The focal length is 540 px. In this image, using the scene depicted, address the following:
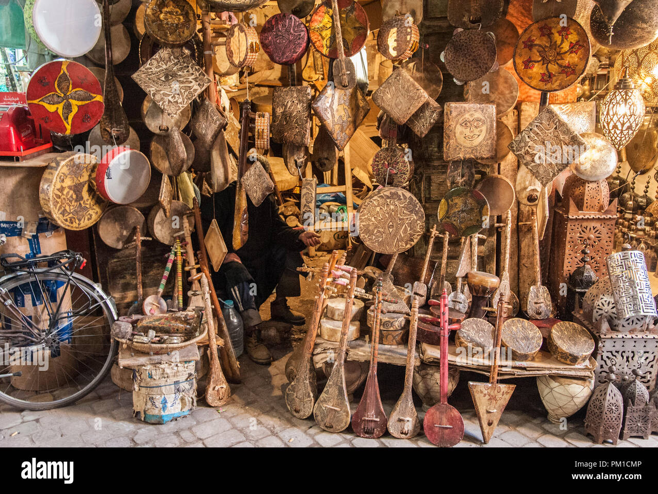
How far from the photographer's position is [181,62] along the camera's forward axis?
4102 mm

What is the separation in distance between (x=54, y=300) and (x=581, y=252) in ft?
13.5

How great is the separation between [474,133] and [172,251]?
254 centimetres

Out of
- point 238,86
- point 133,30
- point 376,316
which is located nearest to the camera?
point 376,316

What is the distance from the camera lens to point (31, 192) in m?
4.07

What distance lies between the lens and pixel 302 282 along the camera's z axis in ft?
23.7

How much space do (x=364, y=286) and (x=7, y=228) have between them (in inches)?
109

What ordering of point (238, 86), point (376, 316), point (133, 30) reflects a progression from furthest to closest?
point (238, 86)
point (133, 30)
point (376, 316)

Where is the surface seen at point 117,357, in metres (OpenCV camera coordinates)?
(-1.58, 0.83, 4.05)

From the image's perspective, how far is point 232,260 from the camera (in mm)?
4824

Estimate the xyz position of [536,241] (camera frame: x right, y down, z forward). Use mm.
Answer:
(1611, -44, 4188)

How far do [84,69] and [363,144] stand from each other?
481 centimetres

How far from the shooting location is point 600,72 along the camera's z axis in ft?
16.0

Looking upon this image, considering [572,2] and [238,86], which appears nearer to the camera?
[572,2]

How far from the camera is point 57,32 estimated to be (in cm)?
389

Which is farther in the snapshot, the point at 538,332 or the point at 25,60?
the point at 25,60

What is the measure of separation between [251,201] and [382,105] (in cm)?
141

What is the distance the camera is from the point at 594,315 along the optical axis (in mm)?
3715

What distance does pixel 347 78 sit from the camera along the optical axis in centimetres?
396

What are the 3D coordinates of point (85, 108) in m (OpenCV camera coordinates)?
(-1.84, -1.04, 4.09)

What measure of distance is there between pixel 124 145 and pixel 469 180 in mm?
2767

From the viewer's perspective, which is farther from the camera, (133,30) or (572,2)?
(133,30)

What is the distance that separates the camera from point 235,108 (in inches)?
299
